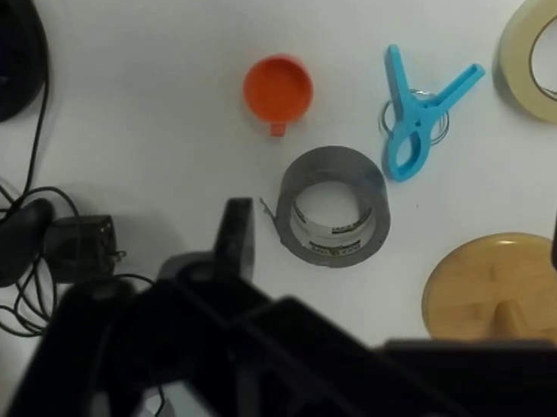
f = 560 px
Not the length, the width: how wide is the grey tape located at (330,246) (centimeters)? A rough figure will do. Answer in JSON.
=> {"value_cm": 10}
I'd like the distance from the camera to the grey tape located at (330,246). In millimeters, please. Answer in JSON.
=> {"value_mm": 525}
